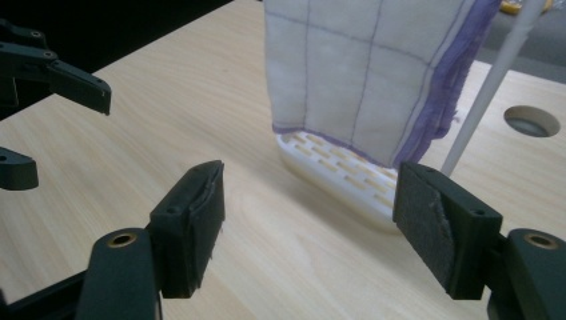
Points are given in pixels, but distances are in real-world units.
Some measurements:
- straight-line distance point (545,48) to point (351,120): 1.781 metres
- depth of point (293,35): 0.191 metres
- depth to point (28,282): 0.252 metres
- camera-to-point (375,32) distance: 0.157 metres
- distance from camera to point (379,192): 0.256 metres
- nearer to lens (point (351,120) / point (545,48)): point (351,120)
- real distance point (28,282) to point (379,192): 0.317 metres
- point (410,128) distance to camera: 0.180 metres
